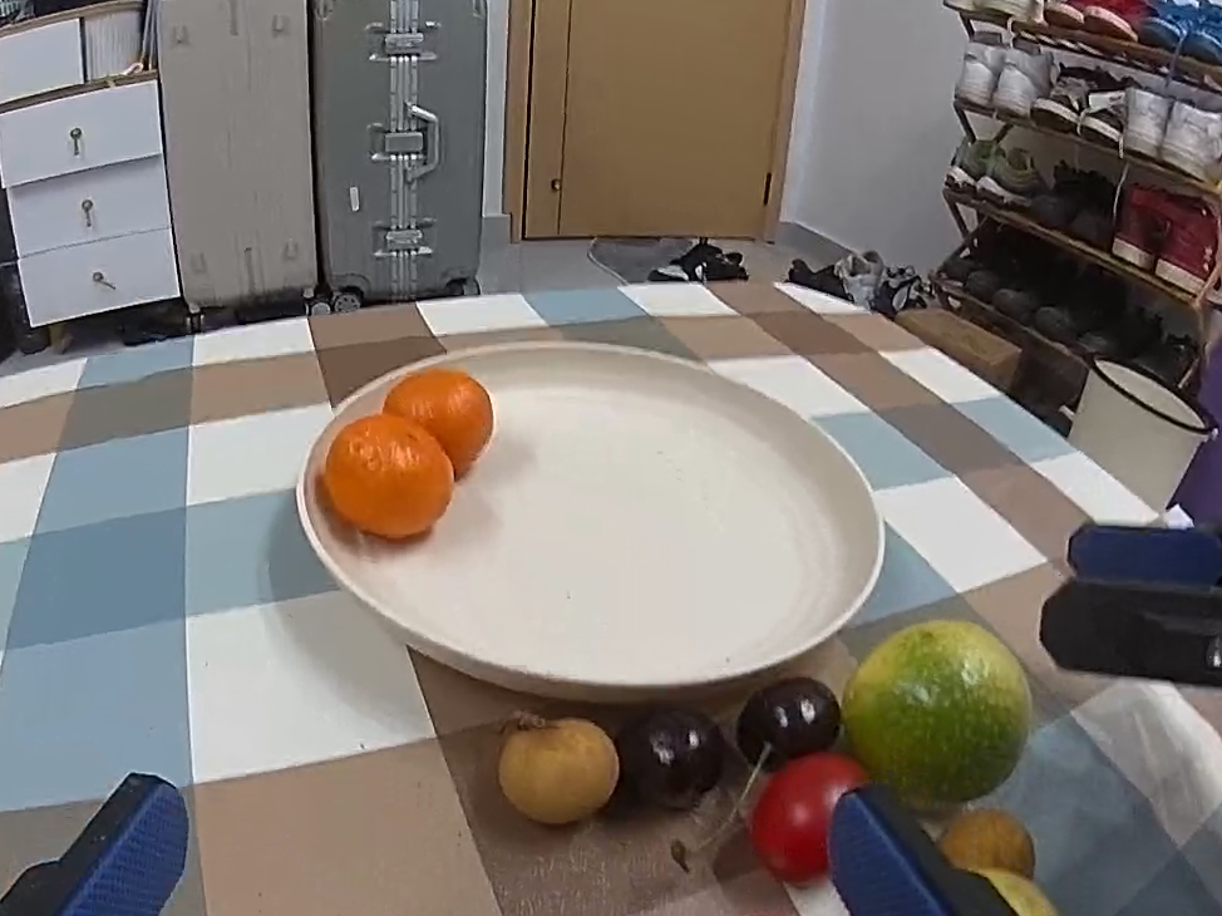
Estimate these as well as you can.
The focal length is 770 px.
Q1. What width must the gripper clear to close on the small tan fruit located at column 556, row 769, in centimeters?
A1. Approximately 3.2 cm

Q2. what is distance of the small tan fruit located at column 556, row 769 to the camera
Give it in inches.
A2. Approximately 7.3 in

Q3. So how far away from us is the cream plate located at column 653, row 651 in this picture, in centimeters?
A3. Approximately 24.6 cm

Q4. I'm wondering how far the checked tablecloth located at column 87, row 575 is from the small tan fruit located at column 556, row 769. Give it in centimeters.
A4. Approximately 19.9 cm

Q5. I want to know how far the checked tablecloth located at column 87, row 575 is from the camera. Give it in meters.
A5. Approximately 0.268 m

